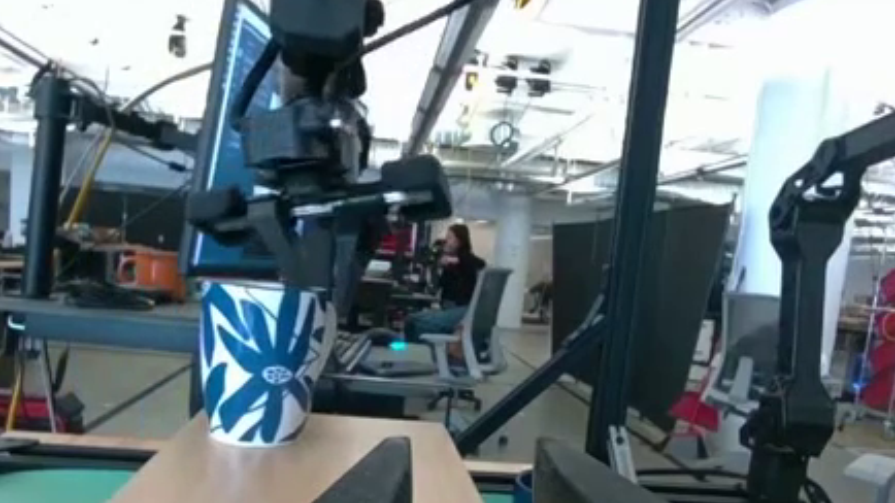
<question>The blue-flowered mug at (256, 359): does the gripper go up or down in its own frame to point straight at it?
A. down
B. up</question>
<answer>A</answer>
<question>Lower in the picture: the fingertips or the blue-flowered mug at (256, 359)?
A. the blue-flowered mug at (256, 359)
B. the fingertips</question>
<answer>B</answer>
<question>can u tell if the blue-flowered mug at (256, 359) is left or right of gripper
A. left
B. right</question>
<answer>A</answer>
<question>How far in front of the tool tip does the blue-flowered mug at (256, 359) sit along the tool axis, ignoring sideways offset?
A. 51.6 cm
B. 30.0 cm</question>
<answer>B</answer>
